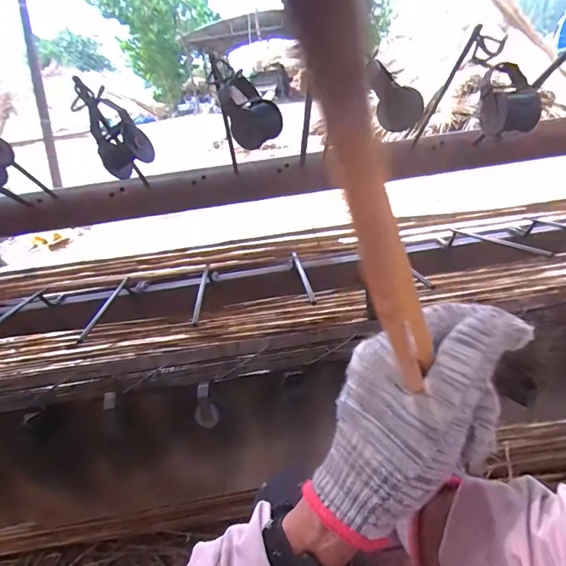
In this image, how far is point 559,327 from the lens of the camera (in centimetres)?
79.0

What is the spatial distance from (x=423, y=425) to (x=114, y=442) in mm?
858

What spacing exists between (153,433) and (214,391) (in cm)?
24.2

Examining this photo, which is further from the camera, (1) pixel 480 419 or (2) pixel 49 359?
(2) pixel 49 359

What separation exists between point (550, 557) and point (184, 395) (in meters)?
0.682

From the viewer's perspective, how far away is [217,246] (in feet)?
2.775

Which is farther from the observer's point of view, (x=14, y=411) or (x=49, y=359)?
(x=49, y=359)

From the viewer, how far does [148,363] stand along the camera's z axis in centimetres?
76.6

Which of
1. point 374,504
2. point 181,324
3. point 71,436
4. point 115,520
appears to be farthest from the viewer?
point 115,520

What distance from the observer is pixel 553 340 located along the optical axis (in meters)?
0.805

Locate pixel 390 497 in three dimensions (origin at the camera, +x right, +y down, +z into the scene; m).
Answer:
(0.051, 0.103, 0.195)

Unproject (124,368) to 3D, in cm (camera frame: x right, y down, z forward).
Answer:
(-30.2, 16.2, 77.4)

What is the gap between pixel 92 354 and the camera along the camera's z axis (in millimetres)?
1037

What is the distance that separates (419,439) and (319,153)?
22.89 inches

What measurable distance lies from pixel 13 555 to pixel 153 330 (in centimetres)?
88.0

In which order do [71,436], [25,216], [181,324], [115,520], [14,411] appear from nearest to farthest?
[25,216]
[14,411]
[71,436]
[181,324]
[115,520]

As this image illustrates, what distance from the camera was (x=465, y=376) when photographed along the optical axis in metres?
0.194

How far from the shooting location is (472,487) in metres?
0.238

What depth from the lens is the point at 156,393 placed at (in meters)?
0.787

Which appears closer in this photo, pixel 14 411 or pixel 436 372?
pixel 436 372

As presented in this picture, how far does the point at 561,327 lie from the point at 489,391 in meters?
0.711

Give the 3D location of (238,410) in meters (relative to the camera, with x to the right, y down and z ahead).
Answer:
(-0.083, 0.241, 0.768)

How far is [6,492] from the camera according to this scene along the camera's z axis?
3.017 ft
